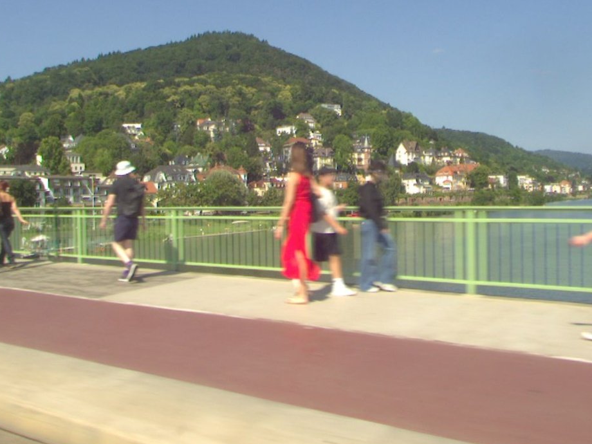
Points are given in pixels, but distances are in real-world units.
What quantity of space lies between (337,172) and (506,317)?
2.64 m

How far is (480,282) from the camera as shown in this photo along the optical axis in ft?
25.7

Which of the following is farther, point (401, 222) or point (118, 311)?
point (401, 222)

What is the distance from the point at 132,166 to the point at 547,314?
6.08 metres

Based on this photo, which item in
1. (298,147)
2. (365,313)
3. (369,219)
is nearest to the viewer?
(365,313)

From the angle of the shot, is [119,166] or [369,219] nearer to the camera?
[369,219]

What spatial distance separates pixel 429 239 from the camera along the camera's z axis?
26.7ft

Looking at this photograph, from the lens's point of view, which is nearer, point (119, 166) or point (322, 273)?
point (322, 273)

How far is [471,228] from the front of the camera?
25.7 feet

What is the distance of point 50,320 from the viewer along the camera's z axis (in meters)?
6.79

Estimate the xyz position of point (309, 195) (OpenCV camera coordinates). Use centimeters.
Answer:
(15, -31, 741)

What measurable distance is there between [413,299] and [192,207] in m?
4.18

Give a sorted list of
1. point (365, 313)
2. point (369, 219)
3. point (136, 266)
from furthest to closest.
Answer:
point (136, 266) > point (369, 219) > point (365, 313)

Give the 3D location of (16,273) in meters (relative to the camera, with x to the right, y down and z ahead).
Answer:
(-4.83, 0.85, 10.77)

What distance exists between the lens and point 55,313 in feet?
23.7

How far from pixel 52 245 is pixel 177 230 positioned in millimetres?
3516

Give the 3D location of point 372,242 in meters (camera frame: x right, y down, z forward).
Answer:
(0.98, 0.25, 8.13)

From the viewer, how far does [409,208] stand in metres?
8.26

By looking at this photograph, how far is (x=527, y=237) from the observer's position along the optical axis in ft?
24.4

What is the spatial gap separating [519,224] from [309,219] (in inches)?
97.8

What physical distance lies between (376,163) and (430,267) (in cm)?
144

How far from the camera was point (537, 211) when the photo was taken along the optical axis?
24.3 feet

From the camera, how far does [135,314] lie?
7.06 metres
